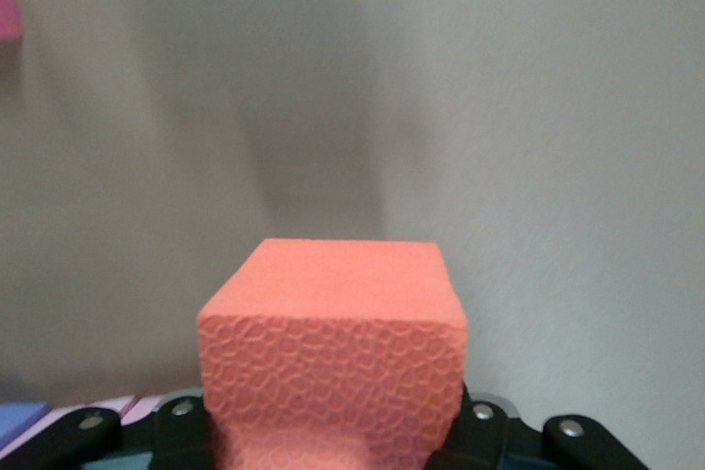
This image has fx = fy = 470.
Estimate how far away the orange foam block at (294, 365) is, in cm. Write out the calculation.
Physical size ≈ 5.9 cm
Endpoints: (201, 365), (464, 365)
Size in pixels = 464 - 201 = 263 px
Distance from the camera = focal length × physical size / size in pixels = 470 × 5.9 / 263 = 10.5 cm
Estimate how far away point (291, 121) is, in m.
0.262
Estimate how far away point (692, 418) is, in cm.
27.1
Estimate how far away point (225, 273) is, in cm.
28.1
